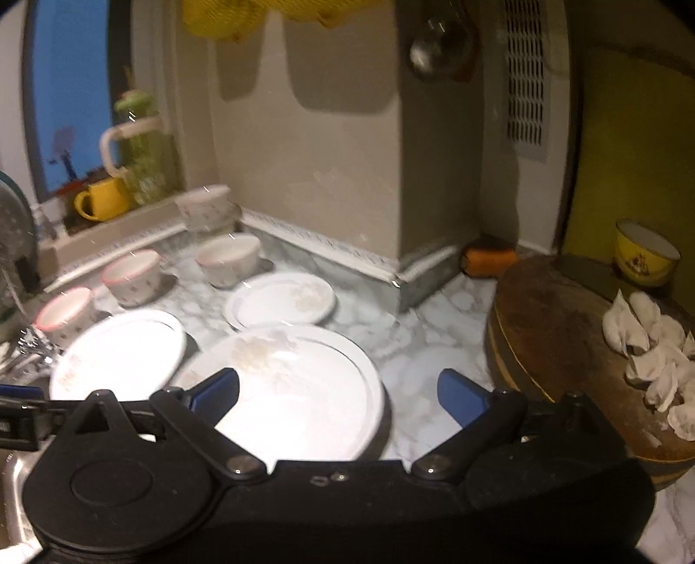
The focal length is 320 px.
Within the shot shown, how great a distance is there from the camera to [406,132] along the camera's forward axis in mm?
324

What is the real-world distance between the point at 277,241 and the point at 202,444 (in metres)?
0.528

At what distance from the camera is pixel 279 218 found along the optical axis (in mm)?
563

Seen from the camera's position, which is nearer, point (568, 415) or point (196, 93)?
point (568, 415)

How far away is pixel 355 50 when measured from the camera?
29.7 centimetres

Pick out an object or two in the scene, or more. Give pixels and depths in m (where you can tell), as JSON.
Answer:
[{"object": "yellow bowl", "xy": [645, 254]}, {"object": "round wooden board", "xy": [565, 343], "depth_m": 0.270}, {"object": "orange sponge", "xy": [489, 260], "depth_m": 0.484}]

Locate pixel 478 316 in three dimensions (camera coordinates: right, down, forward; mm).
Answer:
(193, 30, 420)

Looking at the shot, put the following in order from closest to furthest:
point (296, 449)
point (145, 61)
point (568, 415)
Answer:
point (568, 415), point (296, 449), point (145, 61)

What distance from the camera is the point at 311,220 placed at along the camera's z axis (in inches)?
19.58

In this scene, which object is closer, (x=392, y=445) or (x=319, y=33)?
(x=392, y=445)

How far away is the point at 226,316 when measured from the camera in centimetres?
43.1

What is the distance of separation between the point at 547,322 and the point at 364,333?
22.3 centimetres

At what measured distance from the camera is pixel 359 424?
266 mm

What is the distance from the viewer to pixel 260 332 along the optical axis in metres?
0.365

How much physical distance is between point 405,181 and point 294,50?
25.4 cm

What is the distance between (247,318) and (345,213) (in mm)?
200

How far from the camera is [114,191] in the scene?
0.516 meters

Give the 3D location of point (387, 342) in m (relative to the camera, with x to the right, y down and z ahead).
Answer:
(0.059, 0.058, 0.388)
